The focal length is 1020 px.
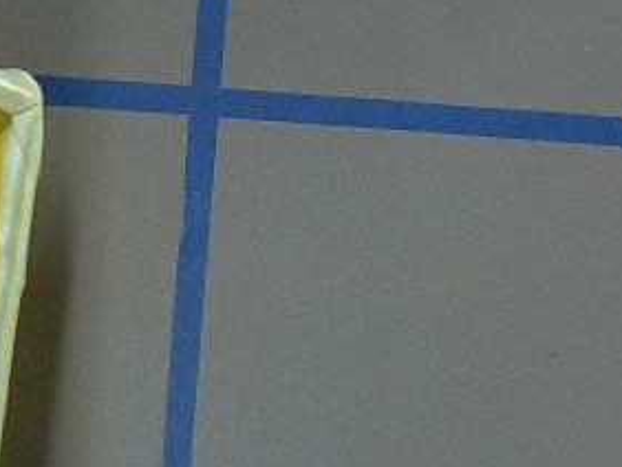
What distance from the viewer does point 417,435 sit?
0.366m

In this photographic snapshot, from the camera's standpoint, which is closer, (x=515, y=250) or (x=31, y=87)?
(x=31, y=87)

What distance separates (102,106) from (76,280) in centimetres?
6.0

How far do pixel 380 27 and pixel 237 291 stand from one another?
10.3 cm

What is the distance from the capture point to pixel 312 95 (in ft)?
1.134

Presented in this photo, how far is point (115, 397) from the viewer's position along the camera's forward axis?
354 millimetres

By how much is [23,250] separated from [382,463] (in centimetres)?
15.7

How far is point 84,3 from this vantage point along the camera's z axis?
33.4cm

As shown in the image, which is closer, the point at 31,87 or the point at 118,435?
the point at 31,87

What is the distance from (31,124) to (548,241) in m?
0.185

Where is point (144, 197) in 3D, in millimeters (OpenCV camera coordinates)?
(-57, -12, 345)

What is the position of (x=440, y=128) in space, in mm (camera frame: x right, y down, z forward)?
(44, -36, 351)

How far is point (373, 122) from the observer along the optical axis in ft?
1.144

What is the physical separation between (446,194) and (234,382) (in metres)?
0.097

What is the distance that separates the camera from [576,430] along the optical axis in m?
0.370

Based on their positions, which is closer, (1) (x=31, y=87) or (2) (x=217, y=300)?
(1) (x=31, y=87)

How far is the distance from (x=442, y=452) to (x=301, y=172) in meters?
0.109

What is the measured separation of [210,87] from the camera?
13.46 inches

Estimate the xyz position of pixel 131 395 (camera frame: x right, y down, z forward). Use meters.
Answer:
(-0.062, 0.055, 0.354)

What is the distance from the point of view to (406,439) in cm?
36.6

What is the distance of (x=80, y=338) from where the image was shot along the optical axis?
0.349 m
